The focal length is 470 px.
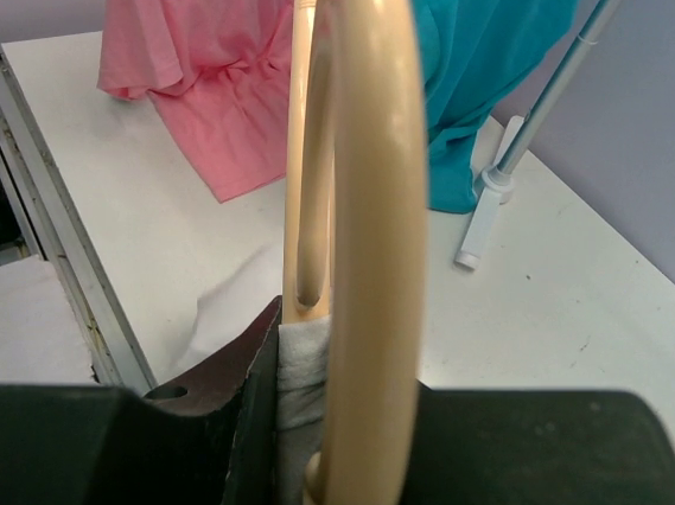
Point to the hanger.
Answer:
(371, 198)

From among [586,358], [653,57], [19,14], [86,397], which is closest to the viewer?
[86,397]

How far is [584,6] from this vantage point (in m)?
0.67

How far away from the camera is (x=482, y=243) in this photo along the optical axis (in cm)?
63.5

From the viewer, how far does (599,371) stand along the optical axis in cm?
57.9

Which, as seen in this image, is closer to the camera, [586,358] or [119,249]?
[119,249]

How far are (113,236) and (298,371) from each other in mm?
520

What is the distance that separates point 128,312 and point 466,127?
0.54 meters

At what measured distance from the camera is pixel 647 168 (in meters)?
0.68

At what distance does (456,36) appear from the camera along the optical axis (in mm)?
525

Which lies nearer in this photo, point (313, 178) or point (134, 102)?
point (313, 178)

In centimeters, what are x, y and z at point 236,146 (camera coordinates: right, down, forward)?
(-14.5, -15.3, 66.5)

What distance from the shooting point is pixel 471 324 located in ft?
1.90

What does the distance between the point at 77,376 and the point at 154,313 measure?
0.310 ft

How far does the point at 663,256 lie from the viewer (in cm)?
70.7

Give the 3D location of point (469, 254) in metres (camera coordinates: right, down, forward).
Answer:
(0.173, 0.002, 0.615)

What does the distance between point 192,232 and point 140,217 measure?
0.07m

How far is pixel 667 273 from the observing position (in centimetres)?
71.0
